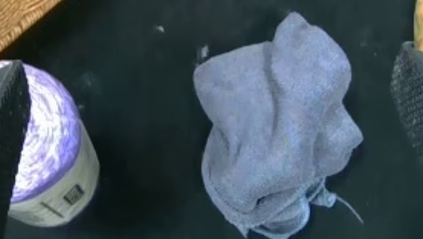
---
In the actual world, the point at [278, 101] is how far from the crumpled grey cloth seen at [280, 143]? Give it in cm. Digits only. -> 2.5
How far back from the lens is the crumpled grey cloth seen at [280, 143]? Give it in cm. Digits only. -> 27.4
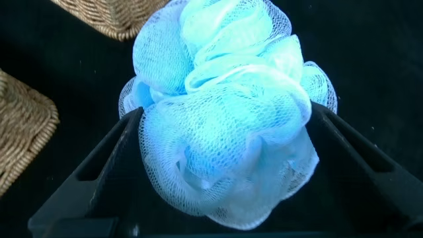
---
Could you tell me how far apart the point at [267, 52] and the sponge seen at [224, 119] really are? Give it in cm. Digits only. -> 4.0
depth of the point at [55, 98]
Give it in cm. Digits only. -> 18.3
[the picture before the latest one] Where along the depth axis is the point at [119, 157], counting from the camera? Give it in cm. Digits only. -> 31.5
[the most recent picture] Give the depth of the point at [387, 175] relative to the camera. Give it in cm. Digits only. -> 7.1
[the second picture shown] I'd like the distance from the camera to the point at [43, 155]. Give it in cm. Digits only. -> 16.7
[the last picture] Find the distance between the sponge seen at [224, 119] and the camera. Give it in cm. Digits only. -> 8.6
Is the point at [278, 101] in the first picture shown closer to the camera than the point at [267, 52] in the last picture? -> no
